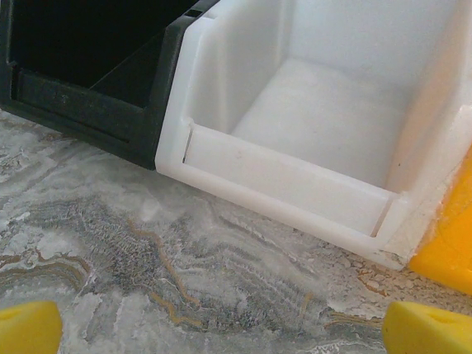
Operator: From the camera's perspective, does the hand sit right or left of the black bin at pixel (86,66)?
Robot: Right.
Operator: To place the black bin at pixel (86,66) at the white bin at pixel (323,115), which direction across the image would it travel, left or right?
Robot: Right.
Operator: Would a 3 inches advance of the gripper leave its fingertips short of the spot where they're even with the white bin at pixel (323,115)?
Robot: Yes.
